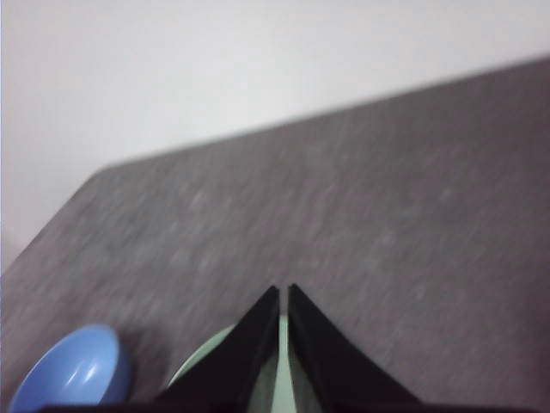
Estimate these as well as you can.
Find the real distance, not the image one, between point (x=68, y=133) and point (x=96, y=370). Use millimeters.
About 679 millimeters apart.
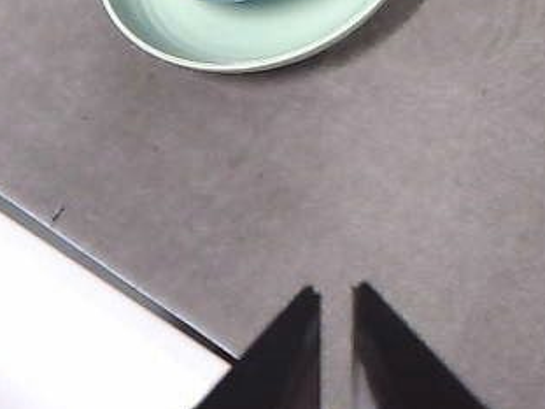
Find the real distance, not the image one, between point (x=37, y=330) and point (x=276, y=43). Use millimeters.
About 197 millimeters apart.
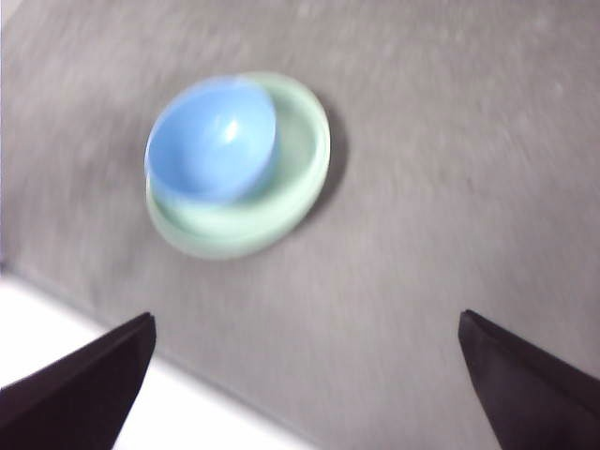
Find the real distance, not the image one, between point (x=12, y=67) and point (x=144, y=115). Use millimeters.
About 294 millimeters apart.
